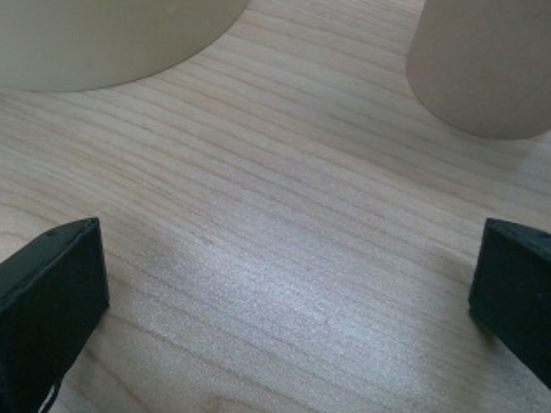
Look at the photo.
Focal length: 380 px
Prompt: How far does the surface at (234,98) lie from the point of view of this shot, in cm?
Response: 12.6 centimetres, roughly.

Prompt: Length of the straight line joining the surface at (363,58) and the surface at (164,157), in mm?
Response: 79 millimetres or so.

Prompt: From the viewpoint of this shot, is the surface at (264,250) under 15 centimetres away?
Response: Yes

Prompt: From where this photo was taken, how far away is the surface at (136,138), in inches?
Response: The depth is 4.6 inches.

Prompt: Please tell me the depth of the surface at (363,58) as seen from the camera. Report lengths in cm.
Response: I'd estimate 13.7 centimetres.

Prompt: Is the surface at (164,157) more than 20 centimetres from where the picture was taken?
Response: No

